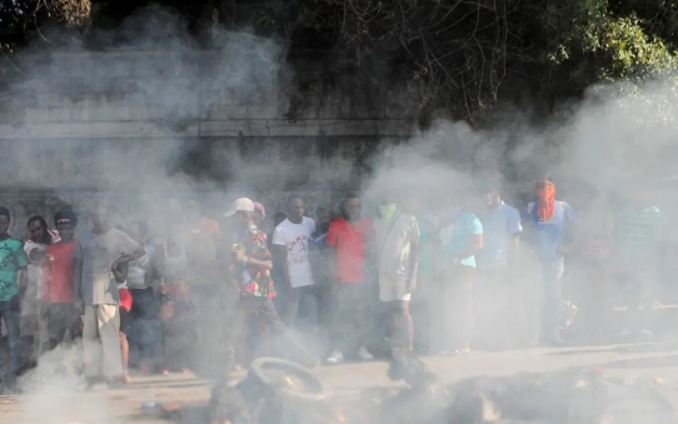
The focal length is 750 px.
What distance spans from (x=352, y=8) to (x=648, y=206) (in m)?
3.44

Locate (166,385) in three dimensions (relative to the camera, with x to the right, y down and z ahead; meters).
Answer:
(-1.37, 1.38, 5.99)

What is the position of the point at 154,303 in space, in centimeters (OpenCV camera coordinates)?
(-157, 78, 642)

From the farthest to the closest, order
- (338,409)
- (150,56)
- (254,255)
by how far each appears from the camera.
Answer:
(150,56)
(254,255)
(338,409)

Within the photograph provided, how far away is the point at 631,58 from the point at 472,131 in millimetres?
1650

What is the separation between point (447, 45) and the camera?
308 inches

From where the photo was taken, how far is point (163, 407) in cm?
514

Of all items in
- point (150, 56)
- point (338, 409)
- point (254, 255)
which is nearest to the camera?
point (338, 409)

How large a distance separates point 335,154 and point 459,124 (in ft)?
4.69

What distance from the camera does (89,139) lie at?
789 cm

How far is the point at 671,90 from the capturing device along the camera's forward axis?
722 cm

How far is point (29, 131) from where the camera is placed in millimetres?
7663

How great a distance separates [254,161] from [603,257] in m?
3.72

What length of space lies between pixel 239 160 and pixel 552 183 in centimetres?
333

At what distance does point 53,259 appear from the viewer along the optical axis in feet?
20.0

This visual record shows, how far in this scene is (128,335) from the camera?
21.4 feet

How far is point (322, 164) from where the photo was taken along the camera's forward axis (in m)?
8.24

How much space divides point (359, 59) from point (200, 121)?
1803mm

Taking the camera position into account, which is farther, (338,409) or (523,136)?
(523,136)

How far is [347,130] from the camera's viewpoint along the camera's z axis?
27.1 feet

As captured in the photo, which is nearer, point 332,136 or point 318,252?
point 318,252

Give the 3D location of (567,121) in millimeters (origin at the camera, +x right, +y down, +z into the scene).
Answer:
(2262, -892, 7449)

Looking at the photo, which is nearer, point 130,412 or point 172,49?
point 130,412
